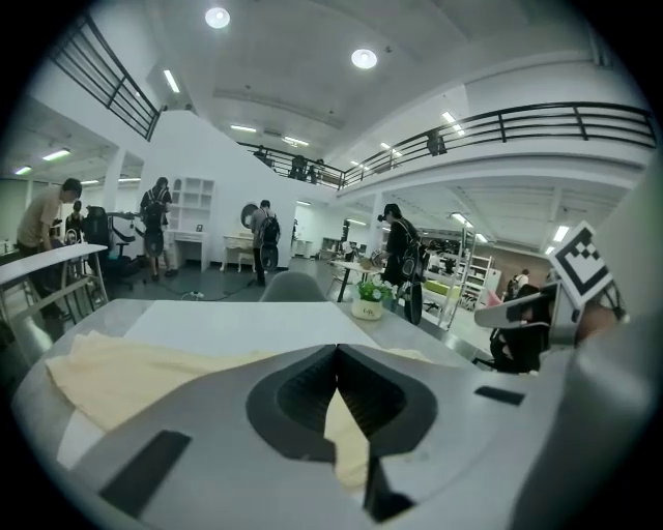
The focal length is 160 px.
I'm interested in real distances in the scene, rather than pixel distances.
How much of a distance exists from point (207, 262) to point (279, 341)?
11.579ft

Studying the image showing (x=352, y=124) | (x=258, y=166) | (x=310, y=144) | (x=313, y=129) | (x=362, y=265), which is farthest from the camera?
(x=310, y=144)

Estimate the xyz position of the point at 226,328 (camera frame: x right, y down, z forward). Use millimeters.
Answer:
(-308, 178, 377)

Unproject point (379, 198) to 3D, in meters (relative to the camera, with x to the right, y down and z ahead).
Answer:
(1.066, -1.613, 3.428)

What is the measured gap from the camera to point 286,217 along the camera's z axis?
3580 mm

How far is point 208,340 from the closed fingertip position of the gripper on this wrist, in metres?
0.41

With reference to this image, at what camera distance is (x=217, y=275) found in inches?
98.99

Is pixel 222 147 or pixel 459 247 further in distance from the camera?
pixel 222 147

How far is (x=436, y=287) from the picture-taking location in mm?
3005

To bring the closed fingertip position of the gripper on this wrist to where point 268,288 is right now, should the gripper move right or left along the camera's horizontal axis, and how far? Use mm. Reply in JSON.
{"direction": "left", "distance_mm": 358}

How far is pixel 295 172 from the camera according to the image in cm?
476.1

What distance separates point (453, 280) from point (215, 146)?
5.20m

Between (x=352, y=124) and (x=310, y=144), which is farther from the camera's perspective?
(x=310, y=144)

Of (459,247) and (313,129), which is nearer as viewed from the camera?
(459,247)

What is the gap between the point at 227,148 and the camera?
8.266ft

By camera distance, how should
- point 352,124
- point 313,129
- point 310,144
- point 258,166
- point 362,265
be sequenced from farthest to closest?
point 310,144
point 313,129
point 352,124
point 258,166
point 362,265

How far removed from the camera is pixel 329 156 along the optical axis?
21.573 feet

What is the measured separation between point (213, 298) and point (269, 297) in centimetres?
163.3

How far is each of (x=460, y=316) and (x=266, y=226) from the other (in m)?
4.79

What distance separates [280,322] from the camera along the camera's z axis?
477mm

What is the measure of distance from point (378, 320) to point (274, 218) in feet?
7.71

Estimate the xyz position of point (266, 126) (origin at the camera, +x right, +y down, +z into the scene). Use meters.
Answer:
(-2.990, -6.206, 5.211)

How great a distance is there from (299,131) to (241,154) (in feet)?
15.12

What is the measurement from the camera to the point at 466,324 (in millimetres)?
2790

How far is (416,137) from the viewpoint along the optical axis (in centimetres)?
255.4

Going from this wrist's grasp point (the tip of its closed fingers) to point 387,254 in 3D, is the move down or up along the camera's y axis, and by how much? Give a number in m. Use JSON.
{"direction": "up", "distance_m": 0.178}

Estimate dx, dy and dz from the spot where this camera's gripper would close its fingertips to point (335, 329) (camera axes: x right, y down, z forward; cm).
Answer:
(-0.5, 15.6, 38.5)
